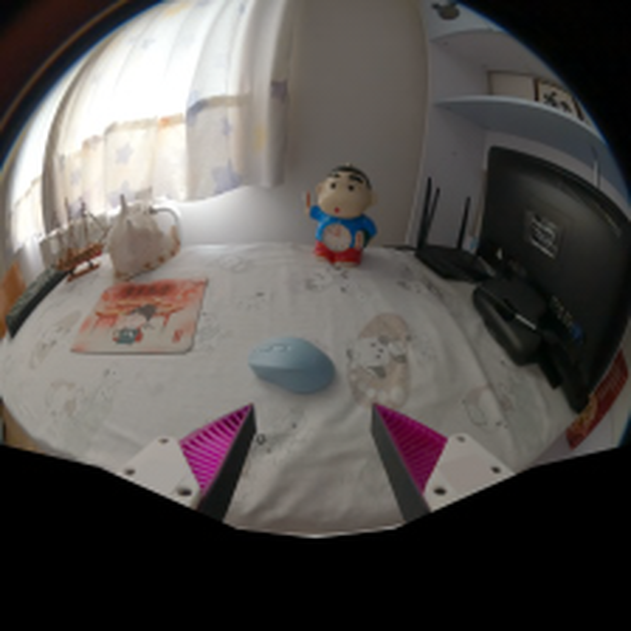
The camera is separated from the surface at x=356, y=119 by 58.5cm.
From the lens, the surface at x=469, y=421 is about 24.6cm away.
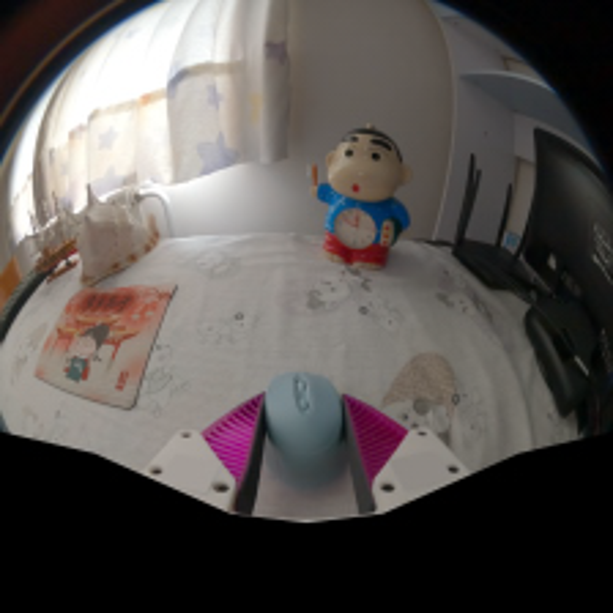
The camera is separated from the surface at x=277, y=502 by 13.0cm.
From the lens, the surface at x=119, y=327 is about 24.7cm away.
